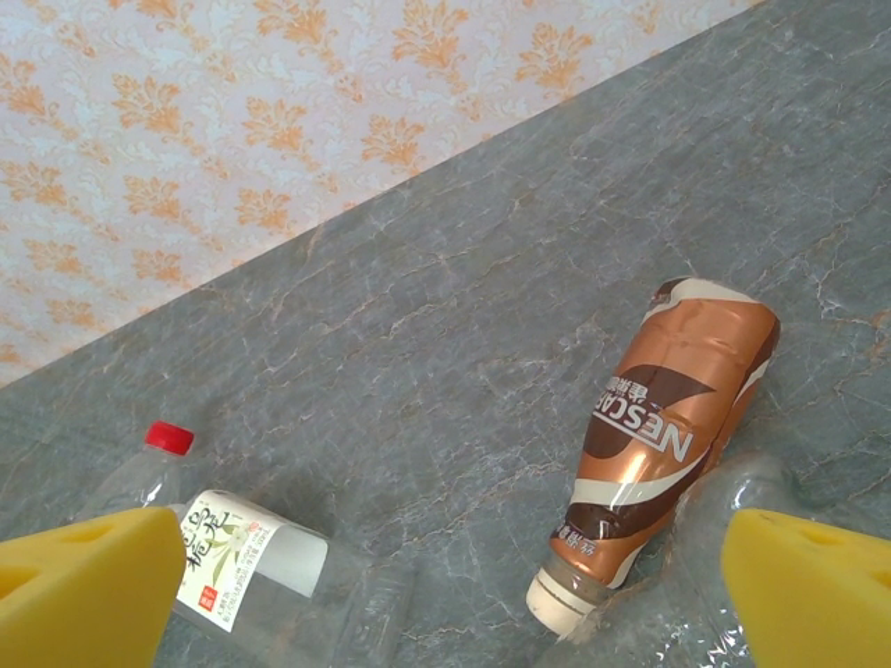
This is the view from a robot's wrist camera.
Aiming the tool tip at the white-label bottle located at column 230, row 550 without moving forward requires 125 mm to the left and 174 mm down.
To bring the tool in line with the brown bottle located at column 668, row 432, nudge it right.
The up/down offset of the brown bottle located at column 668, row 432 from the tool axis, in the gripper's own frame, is 61 mm down.
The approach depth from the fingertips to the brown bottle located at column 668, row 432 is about 111 mm.
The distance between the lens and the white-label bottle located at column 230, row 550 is 306 mm.
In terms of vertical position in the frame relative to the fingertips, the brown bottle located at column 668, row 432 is further up.
